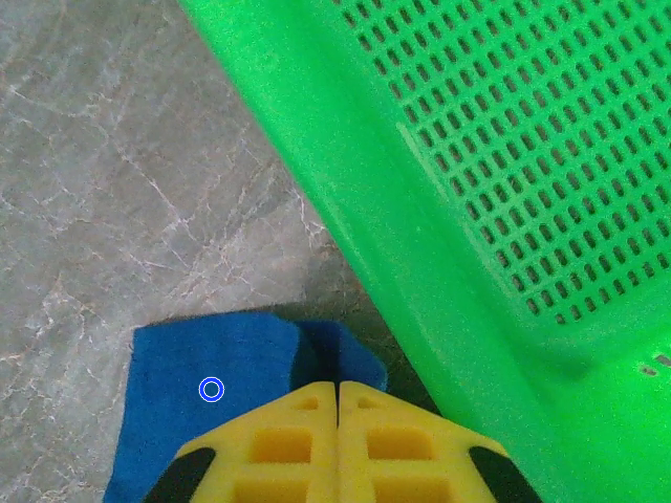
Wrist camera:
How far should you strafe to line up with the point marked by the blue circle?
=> left 56 millimeters
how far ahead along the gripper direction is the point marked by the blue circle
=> 64 millimeters
